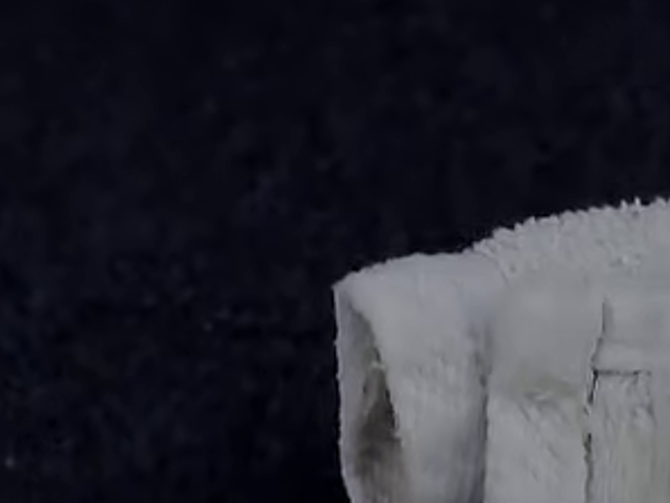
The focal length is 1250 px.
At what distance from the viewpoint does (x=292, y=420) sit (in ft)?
0.641

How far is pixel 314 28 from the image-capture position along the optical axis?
22.0 cm

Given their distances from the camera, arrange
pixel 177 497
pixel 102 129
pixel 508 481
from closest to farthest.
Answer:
pixel 508 481 → pixel 177 497 → pixel 102 129

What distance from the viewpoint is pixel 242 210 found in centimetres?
20.8

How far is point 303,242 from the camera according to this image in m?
0.206

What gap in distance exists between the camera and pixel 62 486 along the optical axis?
192mm

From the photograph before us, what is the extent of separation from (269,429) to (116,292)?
34 millimetres

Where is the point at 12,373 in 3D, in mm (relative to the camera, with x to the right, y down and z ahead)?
(-53, 20, 198)

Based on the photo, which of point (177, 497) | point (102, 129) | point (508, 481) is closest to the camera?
point (508, 481)

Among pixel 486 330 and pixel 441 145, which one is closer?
pixel 486 330

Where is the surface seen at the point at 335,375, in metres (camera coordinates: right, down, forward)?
(0.000, 0.020, 0.198)

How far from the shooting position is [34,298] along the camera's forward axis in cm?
20.3

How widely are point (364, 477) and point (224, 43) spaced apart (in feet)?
0.288

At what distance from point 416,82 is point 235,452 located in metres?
0.071

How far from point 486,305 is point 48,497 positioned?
82mm

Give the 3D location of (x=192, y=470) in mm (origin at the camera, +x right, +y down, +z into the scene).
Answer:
(-22, 34, 193)

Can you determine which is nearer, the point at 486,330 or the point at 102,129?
the point at 486,330

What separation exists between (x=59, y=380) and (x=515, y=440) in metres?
0.083

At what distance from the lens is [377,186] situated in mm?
209

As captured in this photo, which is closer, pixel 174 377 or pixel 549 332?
pixel 549 332

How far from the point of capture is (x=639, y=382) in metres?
0.150

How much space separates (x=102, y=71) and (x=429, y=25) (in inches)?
2.32

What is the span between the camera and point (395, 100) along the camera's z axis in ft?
0.704
